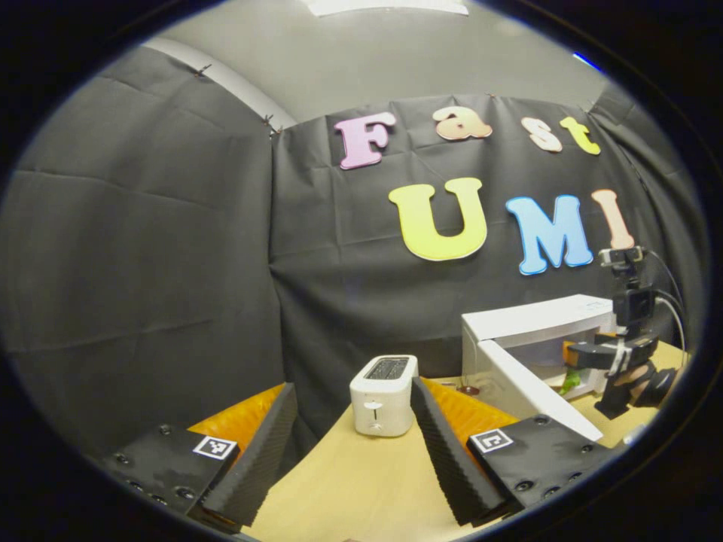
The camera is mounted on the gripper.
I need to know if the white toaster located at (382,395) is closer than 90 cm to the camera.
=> yes
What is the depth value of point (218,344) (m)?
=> That's 0.590 m.
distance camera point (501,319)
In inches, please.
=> It's about 20.9 in away.
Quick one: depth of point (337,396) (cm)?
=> 84.2 cm.
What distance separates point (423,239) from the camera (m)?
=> Roughly 0.809 m.
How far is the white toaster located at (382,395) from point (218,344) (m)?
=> Around 0.494 m, point to point.
